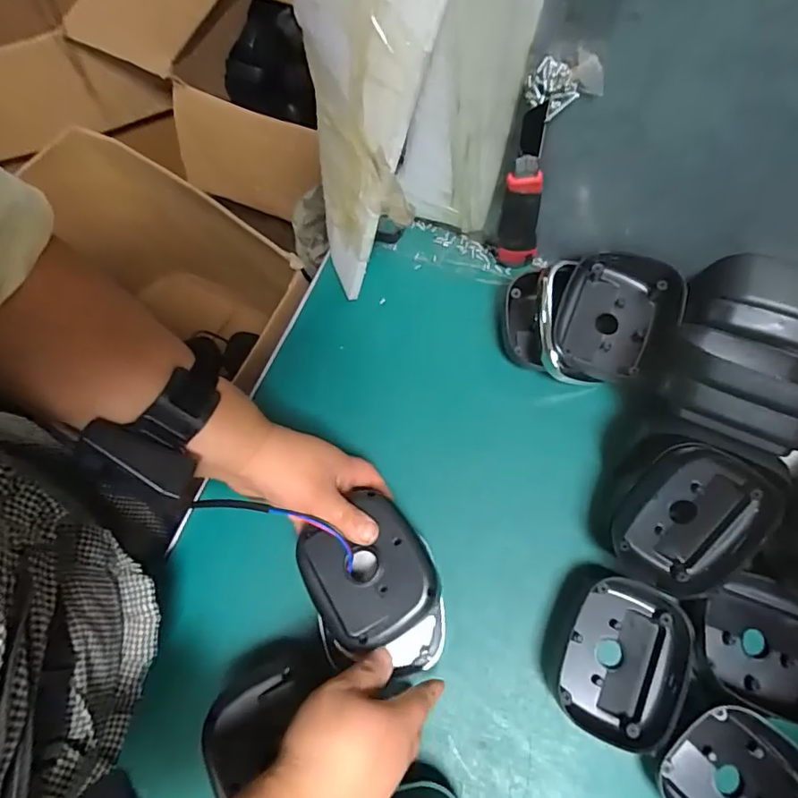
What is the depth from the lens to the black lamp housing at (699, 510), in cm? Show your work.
Edge pixels: (731, 454), (660, 587)
Actual size across the view ≈ 12.2 cm
Apparent size = √((731 - 660)² + (587 - 454)²) = 151 px
Focal length ≈ 520 px
Depth = focal length · actual size / apparent size = 520 · 12.2 / 151 = 42.0 cm
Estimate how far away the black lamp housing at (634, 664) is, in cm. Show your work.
Edge pixels: (653, 587), (602, 740)
Actual size across the view ≈ 13.3 cm
Apparent size = √((653 - 602)² + (740 - 587)²) = 161 px
Depth = focal length · actual size / apparent size = 520 · 13.3 / 161 = 43.0 cm
